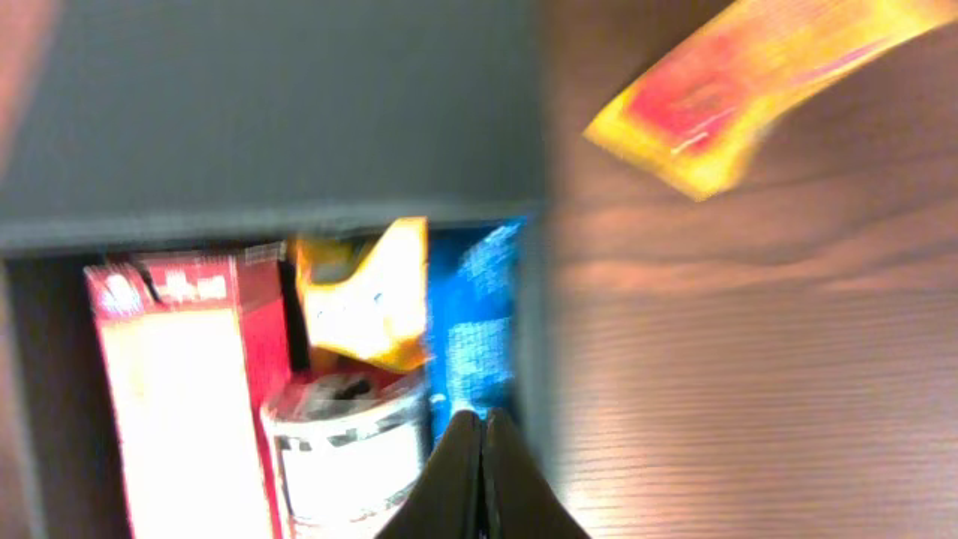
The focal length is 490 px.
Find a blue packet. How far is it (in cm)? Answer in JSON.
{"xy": [473, 255], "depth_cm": 20.4}
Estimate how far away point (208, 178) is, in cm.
17.1
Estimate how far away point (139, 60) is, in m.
0.187
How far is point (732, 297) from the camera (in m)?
0.241
